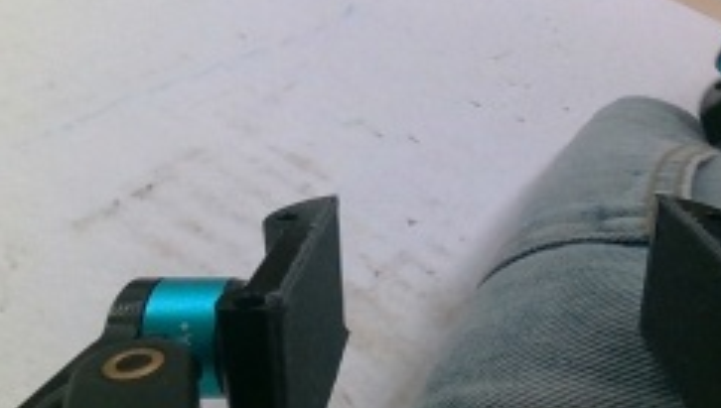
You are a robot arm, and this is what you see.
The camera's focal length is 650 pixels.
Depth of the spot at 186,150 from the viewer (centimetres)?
22 centimetres from the camera.
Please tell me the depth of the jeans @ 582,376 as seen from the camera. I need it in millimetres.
I'd estimate 96 millimetres.
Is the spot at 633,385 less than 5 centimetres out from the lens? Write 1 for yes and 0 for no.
0
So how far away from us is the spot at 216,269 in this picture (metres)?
0.18 metres.
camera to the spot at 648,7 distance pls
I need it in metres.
Estimated at 0.39 metres.
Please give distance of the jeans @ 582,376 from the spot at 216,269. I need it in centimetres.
About 11 centimetres.
